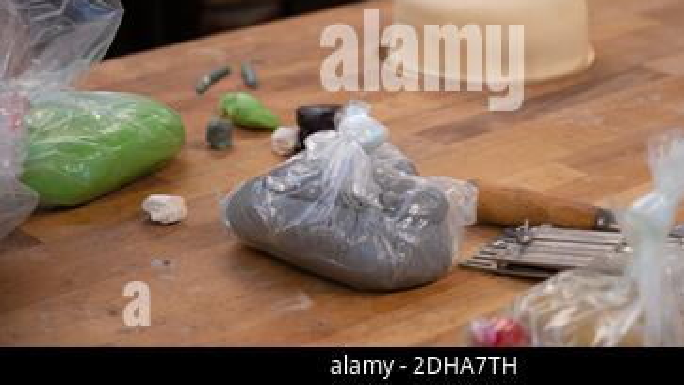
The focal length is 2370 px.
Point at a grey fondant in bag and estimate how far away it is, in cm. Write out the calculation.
Location: (355, 210)
Edges: (230, 195), (470, 223)
Span in the image = sqrt((470 - 230)**2 + (223 - 195)**2) = 242 px
True span ~ 18.4 cm
Distance from the camera = focal length * true span / span in the image = 2370 * 18.4 / 242 = 180.2 cm
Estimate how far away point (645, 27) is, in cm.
249.0
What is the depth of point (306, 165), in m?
1.837
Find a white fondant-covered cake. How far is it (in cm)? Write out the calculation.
Location: (492, 14)
Edges: (394, 10), (586, 23)
Span in the image = sqrt((586 - 394)**2 + (23 - 10)**2) = 192 px
True span ~ 18.9 cm
Distance from the camera = focal length * true span / span in the image = 2370 * 18.9 / 192 = 233.3 cm
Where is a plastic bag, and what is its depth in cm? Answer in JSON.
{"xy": [641, 276], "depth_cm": 165.3}
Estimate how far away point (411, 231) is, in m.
1.788
